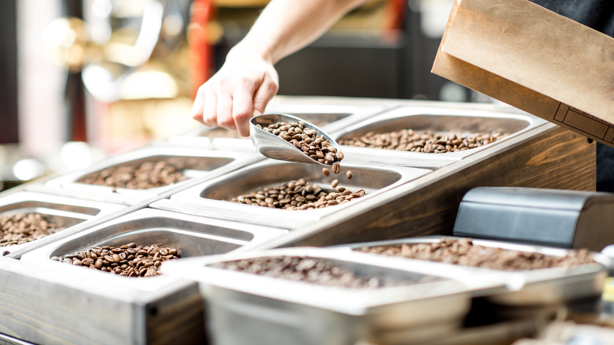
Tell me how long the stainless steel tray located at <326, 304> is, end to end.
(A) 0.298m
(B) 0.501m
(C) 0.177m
A
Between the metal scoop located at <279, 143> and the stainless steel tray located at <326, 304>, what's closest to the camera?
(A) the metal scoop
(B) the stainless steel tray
B
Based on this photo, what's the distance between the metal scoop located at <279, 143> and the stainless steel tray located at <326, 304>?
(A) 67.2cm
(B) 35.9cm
B
